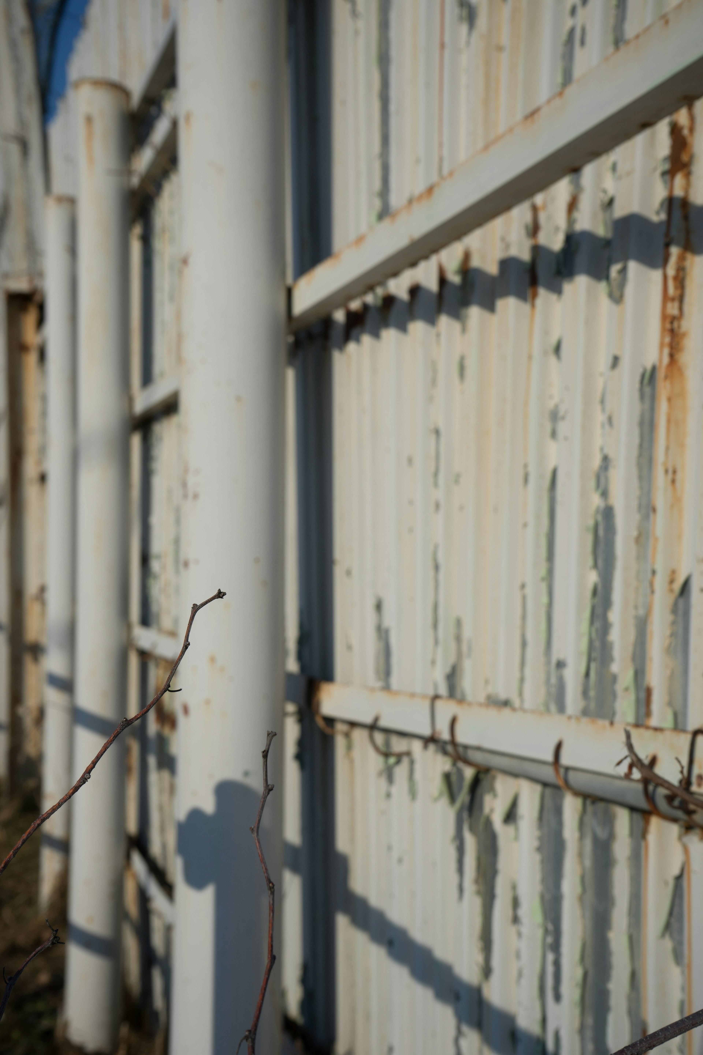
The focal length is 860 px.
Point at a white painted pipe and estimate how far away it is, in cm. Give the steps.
Pixel: (60, 543)
Opposite edges: (44, 907), (60, 201)
Size in pixels = √((60 − 44)² + (907 − 201)²) = 706 px
True size ≈ 210.0 cm
Depth = focal length × true size / size in pixels = 860 × 210.0 / 706 = 255.8 cm
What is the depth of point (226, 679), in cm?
132.3
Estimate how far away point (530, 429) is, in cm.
121.5
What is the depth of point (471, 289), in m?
1.288
